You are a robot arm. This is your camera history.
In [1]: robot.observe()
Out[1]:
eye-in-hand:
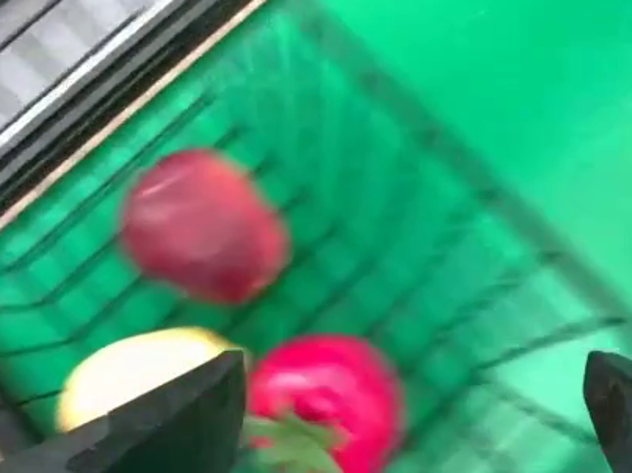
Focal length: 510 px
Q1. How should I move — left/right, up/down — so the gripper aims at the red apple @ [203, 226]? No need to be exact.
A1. Shift it 86 mm left and 3 mm up.

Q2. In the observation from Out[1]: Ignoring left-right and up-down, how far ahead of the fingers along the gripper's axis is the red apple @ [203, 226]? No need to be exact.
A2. Close to 123 mm.

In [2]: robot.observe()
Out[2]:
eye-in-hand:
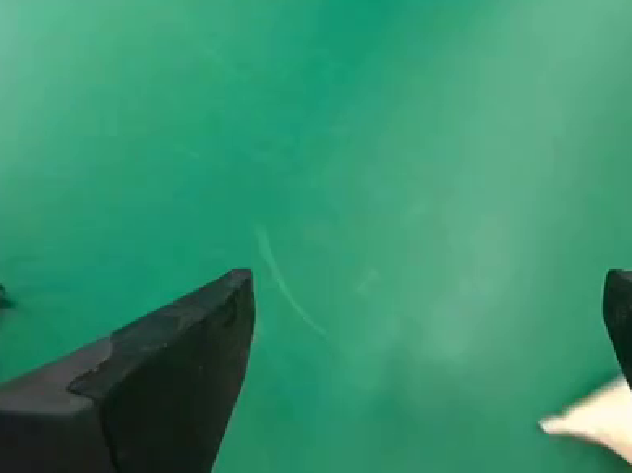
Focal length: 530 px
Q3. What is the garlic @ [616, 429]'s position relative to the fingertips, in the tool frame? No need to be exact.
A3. Move the gripper 92 mm right, 120 mm down and 86 mm forward.

